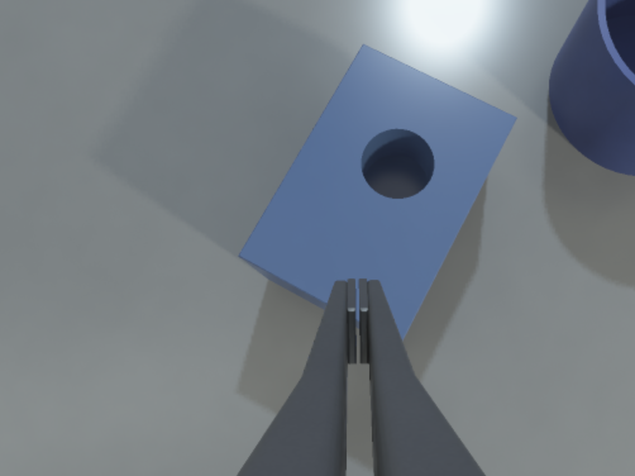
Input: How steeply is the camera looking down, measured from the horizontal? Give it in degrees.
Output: 77 degrees
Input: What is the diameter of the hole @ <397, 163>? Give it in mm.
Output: 31 mm
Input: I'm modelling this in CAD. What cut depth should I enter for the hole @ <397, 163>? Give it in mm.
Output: 34 mm
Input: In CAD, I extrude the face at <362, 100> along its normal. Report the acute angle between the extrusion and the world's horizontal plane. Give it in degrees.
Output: 90 degrees
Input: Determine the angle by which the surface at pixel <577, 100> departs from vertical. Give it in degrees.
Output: 0 degrees
